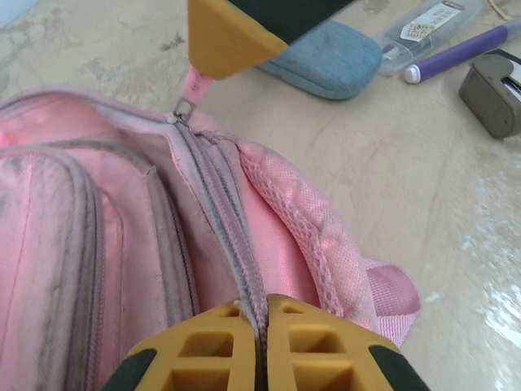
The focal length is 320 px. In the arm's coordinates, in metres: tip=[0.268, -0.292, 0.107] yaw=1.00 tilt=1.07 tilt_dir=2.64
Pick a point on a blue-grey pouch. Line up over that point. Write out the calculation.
Blue-grey pouch: at (326, 57)
Going straight down, the gripper lands at: (259, 309)
Offset right in the image ≈ 0.046 m
Offset up in the image ≈ 0.206 m
Image right, in the arm's axes = (cos(yaw), sin(yaw)) = (cos(1.00), sin(1.00)) = (0.540, 0.841)
Image up, in the arm's axes = (-sin(yaw), cos(yaw)) = (-0.841, 0.540)
Move = offset right * image right + offset up * image up = 0.046 * (0.540, 0.841) + 0.206 * (-0.841, 0.540) = (-0.148, 0.150) m
Target = tip + move = (0.268, -0.292) + (-0.148, 0.150) = (0.120, -0.142) m
Length of the move = sqrt((-0.148)^2 + 0.150^2) = 0.211 m
Lined up already (within 0.02 m)? 0.211 >= 0.02, so no
